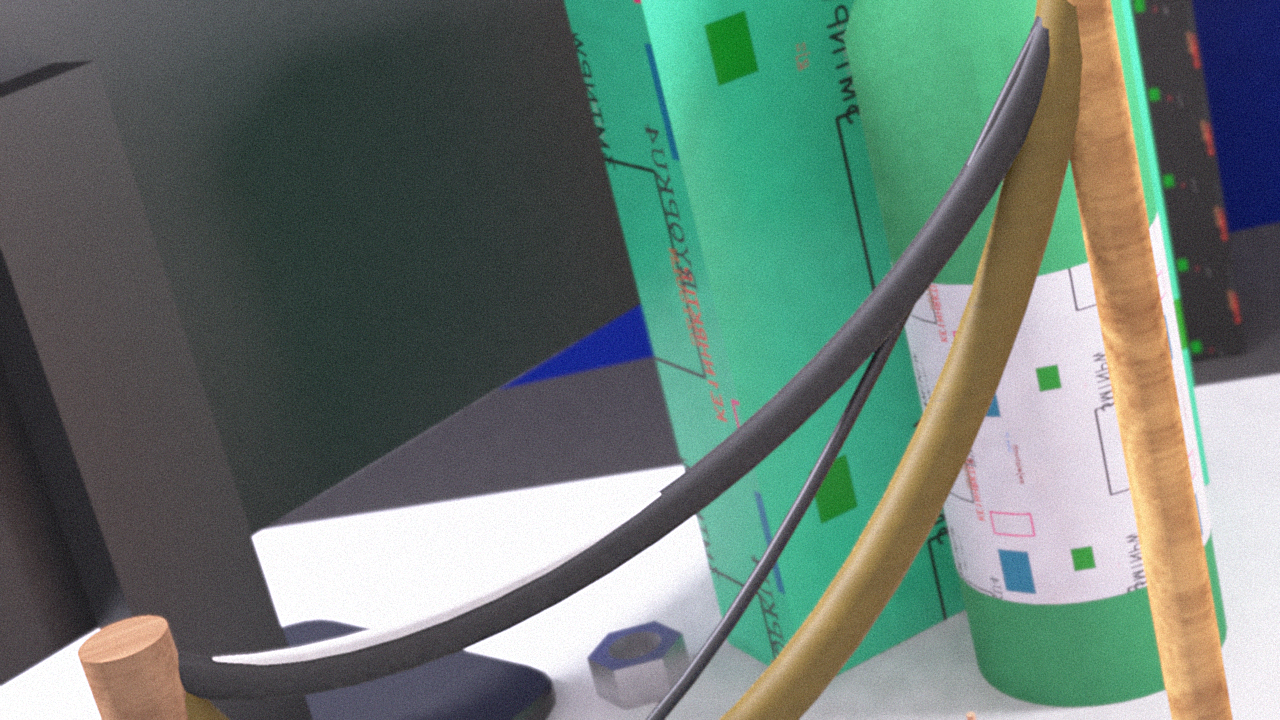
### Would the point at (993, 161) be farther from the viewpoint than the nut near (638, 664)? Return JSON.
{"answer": false}

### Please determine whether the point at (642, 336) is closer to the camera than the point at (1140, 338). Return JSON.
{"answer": false}

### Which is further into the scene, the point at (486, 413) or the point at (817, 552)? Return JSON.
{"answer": "point at (486, 413)"}

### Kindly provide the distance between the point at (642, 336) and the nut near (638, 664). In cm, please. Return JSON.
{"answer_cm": 237}

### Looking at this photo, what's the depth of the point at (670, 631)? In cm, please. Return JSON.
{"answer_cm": 85}

